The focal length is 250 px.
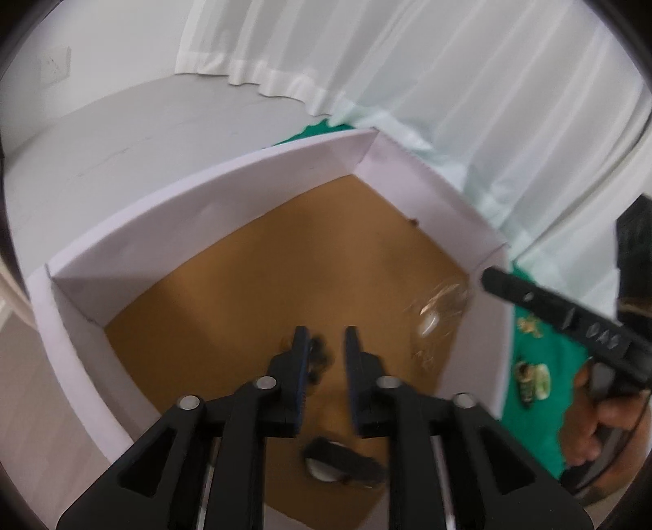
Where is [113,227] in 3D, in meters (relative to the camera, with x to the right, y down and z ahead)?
(-0.131, -0.026, 0.115)

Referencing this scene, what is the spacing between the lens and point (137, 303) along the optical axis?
17.9 cm

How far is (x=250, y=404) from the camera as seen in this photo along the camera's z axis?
6.3 centimetres

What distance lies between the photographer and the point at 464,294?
1.188 ft

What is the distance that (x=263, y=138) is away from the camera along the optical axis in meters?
0.447

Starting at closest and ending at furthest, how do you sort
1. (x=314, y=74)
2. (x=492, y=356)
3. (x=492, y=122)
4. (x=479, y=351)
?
(x=492, y=356) < (x=479, y=351) < (x=492, y=122) < (x=314, y=74)

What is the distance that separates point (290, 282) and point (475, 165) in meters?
0.523

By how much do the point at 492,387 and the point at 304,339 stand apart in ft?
0.613

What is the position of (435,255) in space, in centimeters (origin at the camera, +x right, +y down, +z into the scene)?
(18.8, -2.4, 39.1)

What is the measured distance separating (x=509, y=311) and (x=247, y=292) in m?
0.291

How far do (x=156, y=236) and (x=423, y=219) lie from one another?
0.384 meters

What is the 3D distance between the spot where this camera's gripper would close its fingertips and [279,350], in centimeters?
10.5

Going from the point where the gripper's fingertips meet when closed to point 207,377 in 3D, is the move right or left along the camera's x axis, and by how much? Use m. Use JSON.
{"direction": "left", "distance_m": 0.097}

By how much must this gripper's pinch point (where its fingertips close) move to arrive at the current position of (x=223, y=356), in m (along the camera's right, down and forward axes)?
(-0.087, 0.041, 0.067)

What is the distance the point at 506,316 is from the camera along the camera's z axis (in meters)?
0.222

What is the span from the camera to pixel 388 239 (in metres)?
0.364

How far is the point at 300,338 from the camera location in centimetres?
10.2

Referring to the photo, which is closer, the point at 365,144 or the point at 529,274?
the point at 365,144

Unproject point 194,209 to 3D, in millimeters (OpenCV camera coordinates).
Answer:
(-102, -47, 176)

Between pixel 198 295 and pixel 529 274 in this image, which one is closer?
pixel 198 295

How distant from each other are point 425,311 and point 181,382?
29.4 centimetres

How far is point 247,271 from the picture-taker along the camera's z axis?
25.0 cm

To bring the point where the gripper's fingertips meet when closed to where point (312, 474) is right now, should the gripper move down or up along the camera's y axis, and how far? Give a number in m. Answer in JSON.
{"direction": "down", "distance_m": 0.139}

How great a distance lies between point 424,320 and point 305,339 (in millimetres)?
249

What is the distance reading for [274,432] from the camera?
63 mm

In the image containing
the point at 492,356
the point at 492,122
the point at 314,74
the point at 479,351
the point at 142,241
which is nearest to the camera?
the point at 142,241
